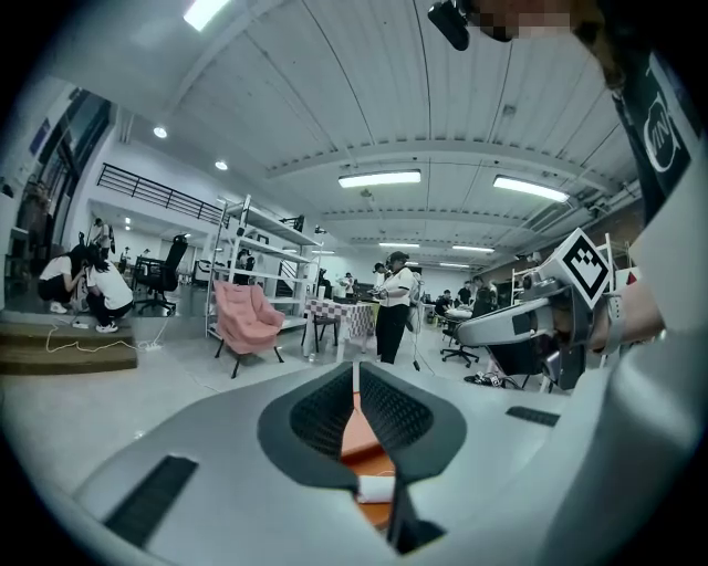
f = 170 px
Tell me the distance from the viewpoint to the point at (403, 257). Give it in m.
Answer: 2.130 meters.
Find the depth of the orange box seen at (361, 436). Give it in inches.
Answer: 8.7 inches.
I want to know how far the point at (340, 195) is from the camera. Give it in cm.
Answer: 330.9 centimeters.
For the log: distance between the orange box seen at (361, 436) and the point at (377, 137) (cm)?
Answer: 263.9 centimeters.
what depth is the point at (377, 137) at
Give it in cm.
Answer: 175.0 centimeters.
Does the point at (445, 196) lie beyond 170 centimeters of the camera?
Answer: Yes.
